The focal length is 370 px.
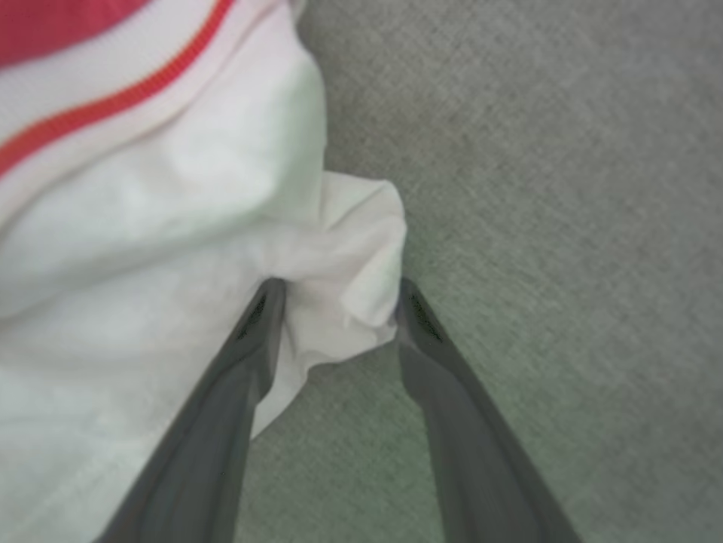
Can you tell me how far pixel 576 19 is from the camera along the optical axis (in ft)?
0.308

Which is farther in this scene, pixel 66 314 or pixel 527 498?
pixel 66 314

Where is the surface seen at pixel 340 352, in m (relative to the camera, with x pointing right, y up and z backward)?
(-0.006, -0.021, -0.097)

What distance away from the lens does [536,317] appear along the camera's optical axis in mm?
102

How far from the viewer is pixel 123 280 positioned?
8.4cm

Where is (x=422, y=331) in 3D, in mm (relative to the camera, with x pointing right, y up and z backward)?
(14, -14, -84)

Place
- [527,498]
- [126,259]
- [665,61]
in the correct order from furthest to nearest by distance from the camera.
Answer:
[665,61]
[126,259]
[527,498]

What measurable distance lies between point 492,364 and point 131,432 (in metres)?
0.097

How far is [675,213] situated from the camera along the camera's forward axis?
0.103 m

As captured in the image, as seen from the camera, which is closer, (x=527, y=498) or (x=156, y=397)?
(x=527, y=498)

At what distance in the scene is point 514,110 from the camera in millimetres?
94

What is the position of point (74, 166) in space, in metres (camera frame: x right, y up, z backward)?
(-0.063, 0.023, -0.074)

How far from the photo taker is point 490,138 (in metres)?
0.094

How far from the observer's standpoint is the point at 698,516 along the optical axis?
119 millimetres

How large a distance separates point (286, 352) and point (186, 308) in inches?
1.10

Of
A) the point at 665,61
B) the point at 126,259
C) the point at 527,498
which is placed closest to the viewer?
the point at 527,498

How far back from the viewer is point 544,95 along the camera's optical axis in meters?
0.095

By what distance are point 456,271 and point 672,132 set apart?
6.9 cm

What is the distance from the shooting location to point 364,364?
0.100 meters

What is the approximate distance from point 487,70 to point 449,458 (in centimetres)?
8.9

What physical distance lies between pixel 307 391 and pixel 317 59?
0.085m

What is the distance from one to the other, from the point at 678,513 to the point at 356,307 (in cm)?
12.6

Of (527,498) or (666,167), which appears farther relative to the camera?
(666,167)
